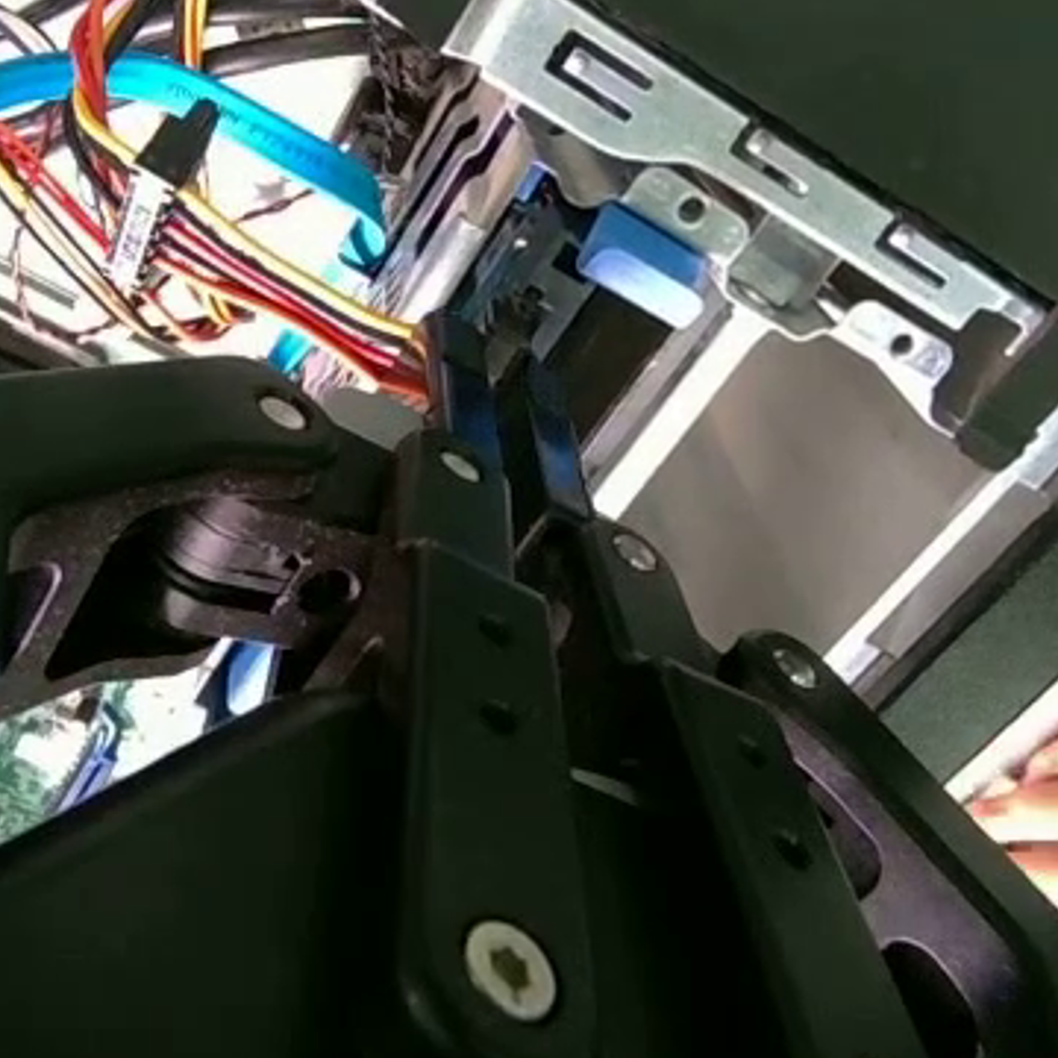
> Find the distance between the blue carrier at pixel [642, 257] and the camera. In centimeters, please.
About 14.9 centimeters.
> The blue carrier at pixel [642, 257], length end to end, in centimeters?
About 1.7 centimeters.
